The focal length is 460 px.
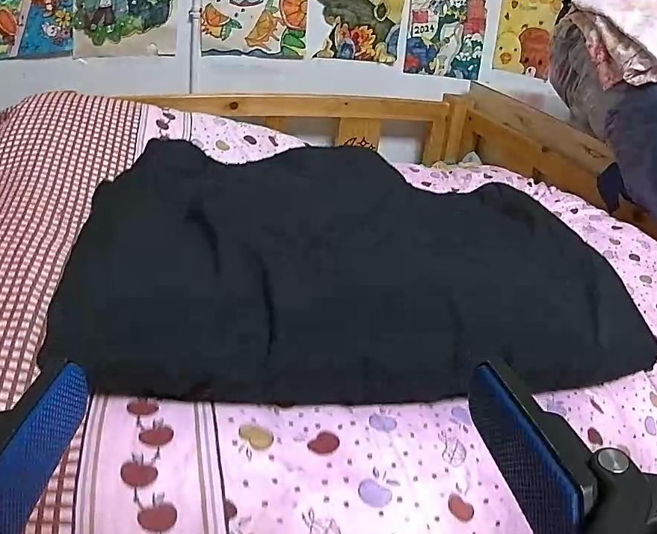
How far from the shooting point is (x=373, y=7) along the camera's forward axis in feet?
3.47

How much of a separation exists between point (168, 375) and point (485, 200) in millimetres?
441

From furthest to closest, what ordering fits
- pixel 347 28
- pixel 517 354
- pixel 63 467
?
pixel 347 28, pixel 517 354, pixel 63 467

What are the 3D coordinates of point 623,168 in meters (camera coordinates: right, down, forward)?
(0.517, -0.156, 0.666)

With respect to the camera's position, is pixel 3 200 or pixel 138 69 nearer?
pixel 3 200

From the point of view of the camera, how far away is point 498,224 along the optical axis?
0.46 m

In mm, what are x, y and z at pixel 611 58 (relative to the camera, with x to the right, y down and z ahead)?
(504, -343, 631)

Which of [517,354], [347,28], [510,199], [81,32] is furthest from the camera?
[347,28]

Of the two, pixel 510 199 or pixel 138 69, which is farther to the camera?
pixel 138 69

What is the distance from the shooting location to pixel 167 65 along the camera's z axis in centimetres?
98.6

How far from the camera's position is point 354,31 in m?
1.08

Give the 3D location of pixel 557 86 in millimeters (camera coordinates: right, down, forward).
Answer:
(542, -400, 913)

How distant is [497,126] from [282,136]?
26.04 inches

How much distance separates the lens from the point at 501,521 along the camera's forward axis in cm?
23.1

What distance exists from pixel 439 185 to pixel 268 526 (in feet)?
2.06

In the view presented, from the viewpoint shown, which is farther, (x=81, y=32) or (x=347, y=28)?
(x=347, y=28)

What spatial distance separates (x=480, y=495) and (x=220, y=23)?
1.08 m

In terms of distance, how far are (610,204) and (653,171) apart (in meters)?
0.12

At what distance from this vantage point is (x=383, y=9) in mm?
1065

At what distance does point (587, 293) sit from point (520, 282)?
0.10 m

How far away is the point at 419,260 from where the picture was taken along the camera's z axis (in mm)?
316

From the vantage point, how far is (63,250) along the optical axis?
367mm

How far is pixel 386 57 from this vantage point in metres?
1.14
